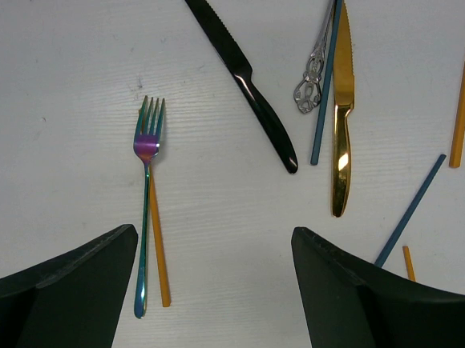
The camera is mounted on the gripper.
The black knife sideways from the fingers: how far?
10 mm to the right

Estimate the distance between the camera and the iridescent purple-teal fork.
280 mm

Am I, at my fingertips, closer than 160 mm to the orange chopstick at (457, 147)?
No

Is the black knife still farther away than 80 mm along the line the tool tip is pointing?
Yes

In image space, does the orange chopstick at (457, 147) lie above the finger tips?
Yes

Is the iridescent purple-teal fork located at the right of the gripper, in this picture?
No

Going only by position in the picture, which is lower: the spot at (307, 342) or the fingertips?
The spot at (307, 342)

